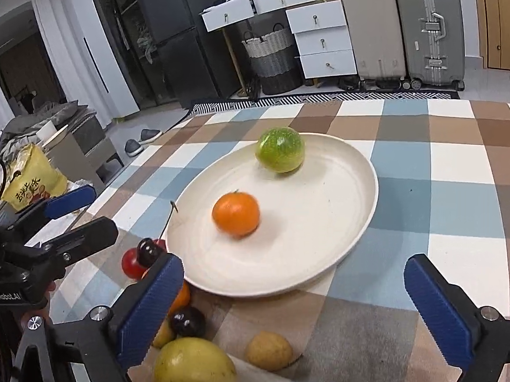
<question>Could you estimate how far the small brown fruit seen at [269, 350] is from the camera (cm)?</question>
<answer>It's about 15.1 cm away.</answer>
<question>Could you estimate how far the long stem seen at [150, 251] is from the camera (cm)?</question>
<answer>It's about 21.4 cm away.</answer>
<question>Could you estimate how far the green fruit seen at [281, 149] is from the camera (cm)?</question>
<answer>It's about 29.7 cm away.</answer>
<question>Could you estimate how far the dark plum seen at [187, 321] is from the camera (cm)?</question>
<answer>It's about 18.3 cm away.</answer>
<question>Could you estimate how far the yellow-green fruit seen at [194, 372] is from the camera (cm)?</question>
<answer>It's about 12.6 cm away.</answer>
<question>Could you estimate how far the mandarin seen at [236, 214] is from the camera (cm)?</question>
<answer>It's about 25.0 cm away.</answer>
